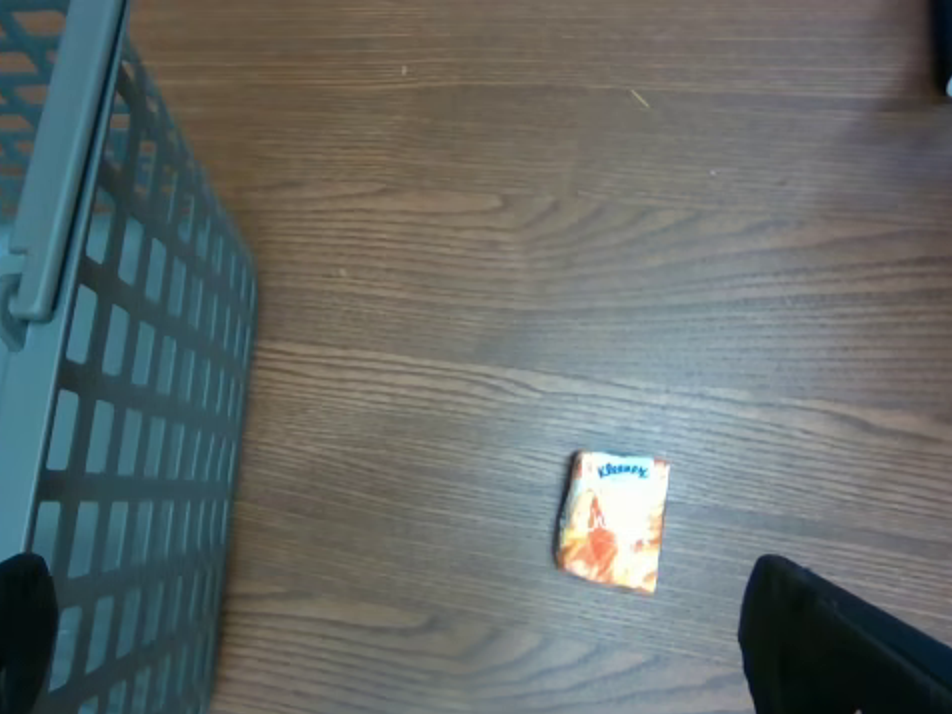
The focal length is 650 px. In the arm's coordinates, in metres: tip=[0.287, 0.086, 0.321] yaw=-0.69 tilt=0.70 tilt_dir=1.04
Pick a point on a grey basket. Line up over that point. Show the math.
Grey basket: at (29, 237)
Going straight down, the gripper lands at: (457, 537)
Error right in the picture ≈ -0.112 m
Error up in the picture ≈ 0.089 m
Picture right, in the arm's axes = (cos(yaw), sin(yaw)) = (cos(-0.69), sin(-0.69)) = (0.771, -0.637)
Picture up, in the arm's axes = (-sin(yaw), cos(yaw)) = (0.637, 0.771)
Move = error right · picture right + error up · picture up = -0.112 · (0.771, -0.637) + 0.089 · (0.637, 0.771) = (-0.030, 0.140) m
Target = tip + move = (0.287, 0.086) + (-0.030, 0.140) = (0.257, 0.226) m
Length of the move = √((-0.030)² + 0.140²) = 0.143 m
Lined up before the move (within 0.02 m)? 0.143 ≥ 0.02, so no
